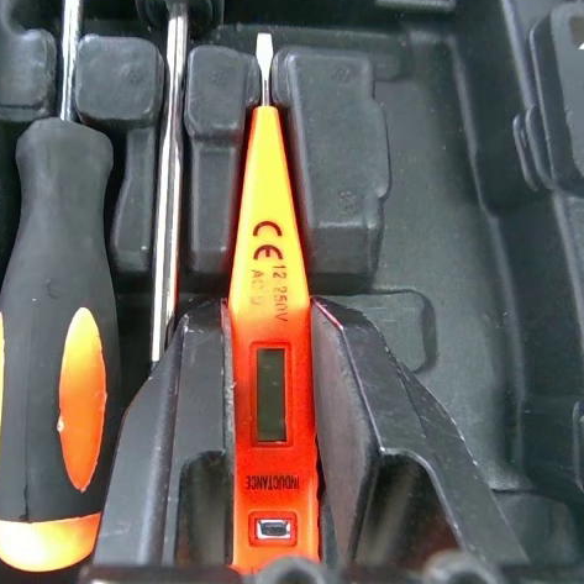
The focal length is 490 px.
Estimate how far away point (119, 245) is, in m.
0.10
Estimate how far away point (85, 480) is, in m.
0.08
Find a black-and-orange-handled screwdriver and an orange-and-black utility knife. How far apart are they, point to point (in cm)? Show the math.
Black-and-orange-handled screwdriver: pixel (53, 401), depth ≈ 8.2 cm
Orange-and-black utility knife: pixel (275, 478), depth ≈ 8.6 cm
Difference in the image plane ≈ 4.1 cm
Depth difference = 8.6 − 8.2 = 0.4 cm
Distance = √(difference in the image plane² + depth difference²) = √(4.1² + 0.4²) = 4.1 cm
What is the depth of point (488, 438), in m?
0.10
